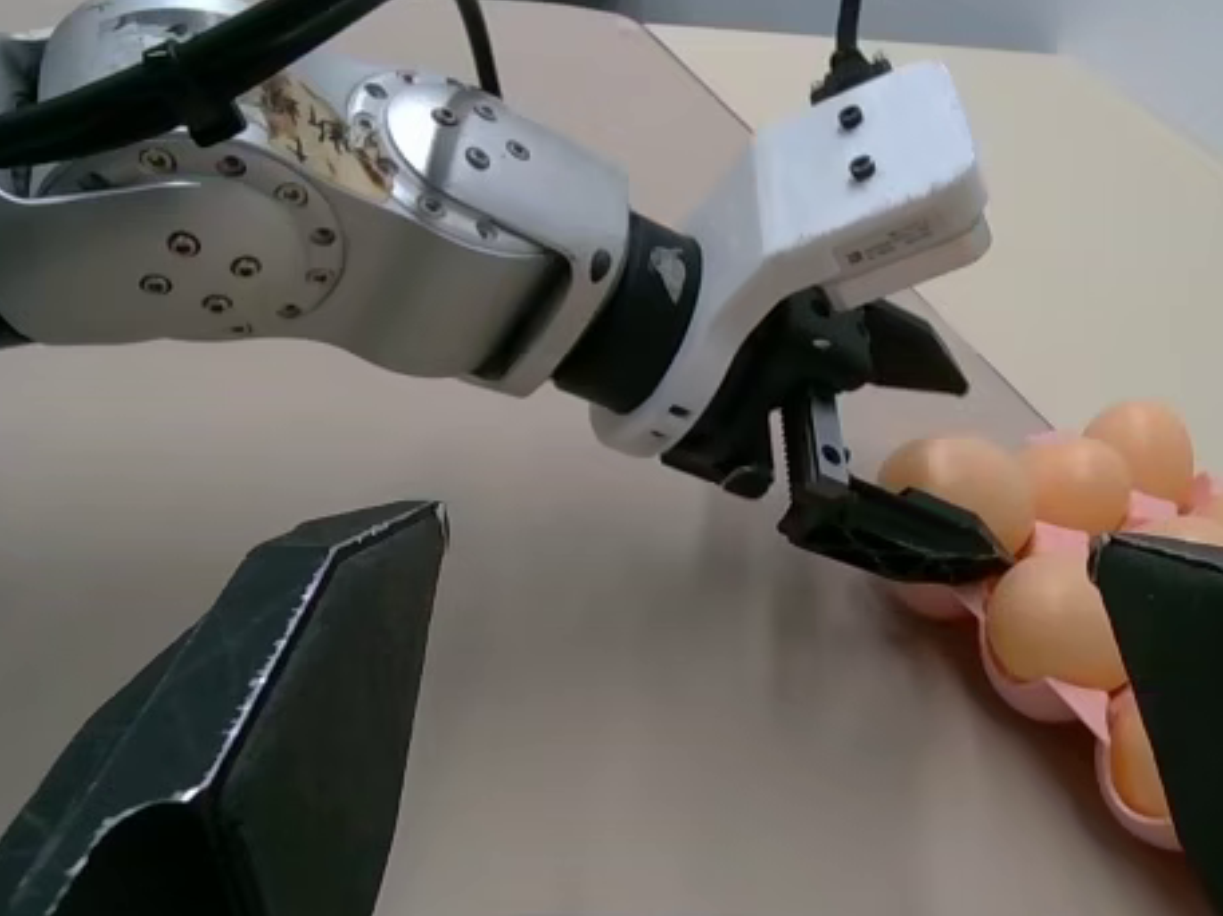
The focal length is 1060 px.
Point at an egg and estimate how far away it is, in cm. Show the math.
Position in the image: (1045, 622)
Edge pixels: (1025, 561), (1064, 678)
Size in the image = sqrt((1064 - 1025)^2 + (678 - 561)^2) = 123 px
Physical size ≈ 3.3 cm
Depth = focal length * physical size / size in the image = 1060 * 3.3 / 123 = 28.4 cm
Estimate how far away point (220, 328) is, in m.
0.223
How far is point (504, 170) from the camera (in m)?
0.226
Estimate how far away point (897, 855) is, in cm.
26.0
